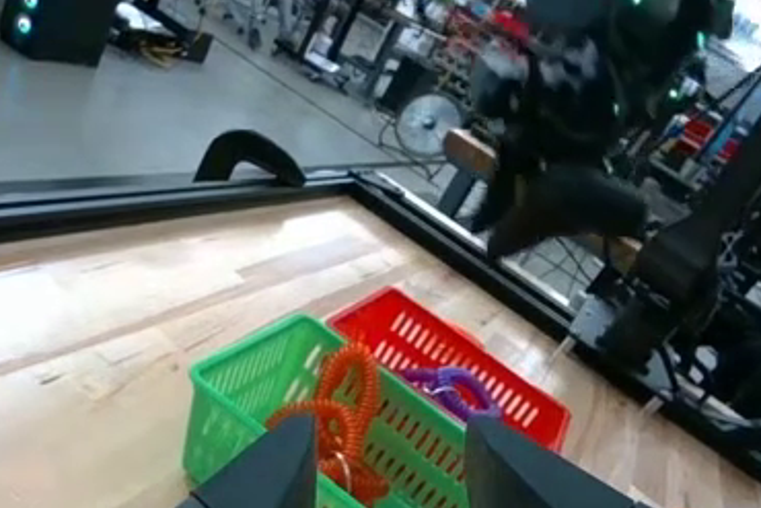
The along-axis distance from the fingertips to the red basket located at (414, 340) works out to 33.6 centimetres.
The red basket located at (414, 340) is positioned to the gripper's right.
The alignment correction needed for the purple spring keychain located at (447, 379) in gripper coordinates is 5.2 centimetres right and 11.2 centimetres down.
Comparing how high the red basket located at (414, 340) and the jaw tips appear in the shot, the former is higher.
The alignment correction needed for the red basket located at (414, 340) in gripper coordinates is 3.7 centimetres right and 10.6 centimetres down.
